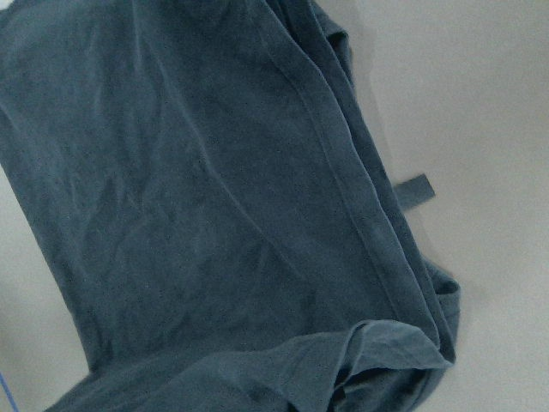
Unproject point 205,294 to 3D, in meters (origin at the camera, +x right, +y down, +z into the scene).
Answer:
(-0.060, 0.077, 0.337)

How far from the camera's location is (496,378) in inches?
10.63

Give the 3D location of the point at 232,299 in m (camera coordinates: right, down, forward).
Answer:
(-0.036, 0.078, 0.327)

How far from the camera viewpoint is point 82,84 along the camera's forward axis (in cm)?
33.9

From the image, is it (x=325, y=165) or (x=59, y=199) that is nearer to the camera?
(x=325, y=165)

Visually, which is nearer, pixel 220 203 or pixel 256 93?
pixel 256 93

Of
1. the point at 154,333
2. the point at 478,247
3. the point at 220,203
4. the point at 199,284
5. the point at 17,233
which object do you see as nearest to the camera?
the point at 478,247

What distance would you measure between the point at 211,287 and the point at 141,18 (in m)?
0.22

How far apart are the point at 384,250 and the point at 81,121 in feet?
0.92

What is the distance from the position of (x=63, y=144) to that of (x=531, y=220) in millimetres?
378

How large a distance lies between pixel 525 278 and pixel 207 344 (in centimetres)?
24.9

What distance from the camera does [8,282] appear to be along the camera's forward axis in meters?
0.45

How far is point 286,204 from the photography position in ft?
0.94

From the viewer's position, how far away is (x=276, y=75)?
0.897 ft

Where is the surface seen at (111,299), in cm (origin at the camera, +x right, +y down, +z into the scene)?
(-15.9, 9.2, 38.4)

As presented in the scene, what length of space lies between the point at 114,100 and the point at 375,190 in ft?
0.74

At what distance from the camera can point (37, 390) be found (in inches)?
18.76

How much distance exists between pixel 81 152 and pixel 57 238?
9.8cm

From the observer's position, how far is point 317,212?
0.917 ft

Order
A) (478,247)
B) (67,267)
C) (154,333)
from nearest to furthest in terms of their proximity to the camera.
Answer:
(478,247), (154,333), (67,267)

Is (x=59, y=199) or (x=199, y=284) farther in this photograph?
(x=59, y=199)

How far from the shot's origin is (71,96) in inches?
13.69

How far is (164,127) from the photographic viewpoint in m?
0.32
